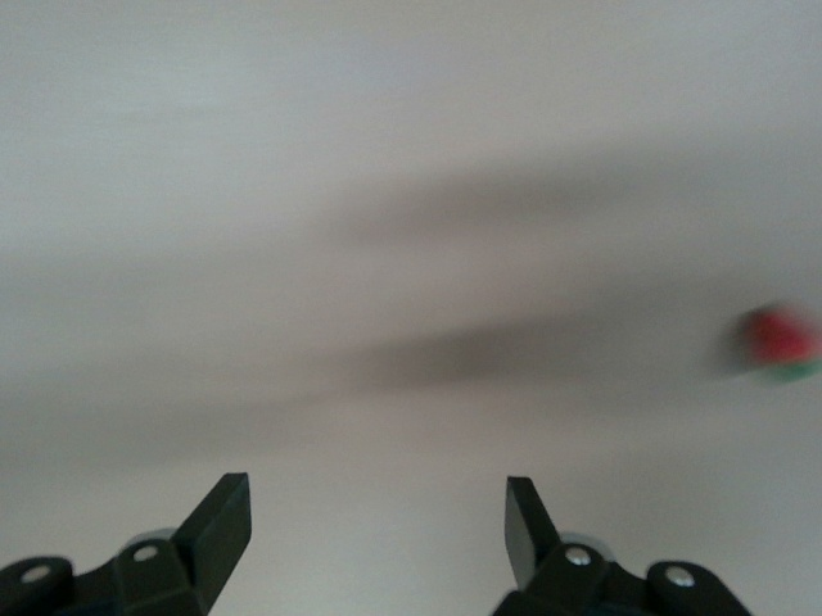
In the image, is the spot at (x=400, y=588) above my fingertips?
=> No.
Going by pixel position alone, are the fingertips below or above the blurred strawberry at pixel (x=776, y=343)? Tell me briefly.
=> The fingertips appear below the blurred strawberry at pixel (x=776, y=343) in the image.
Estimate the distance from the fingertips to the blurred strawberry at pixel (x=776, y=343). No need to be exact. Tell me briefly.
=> Distance is 9 inches.
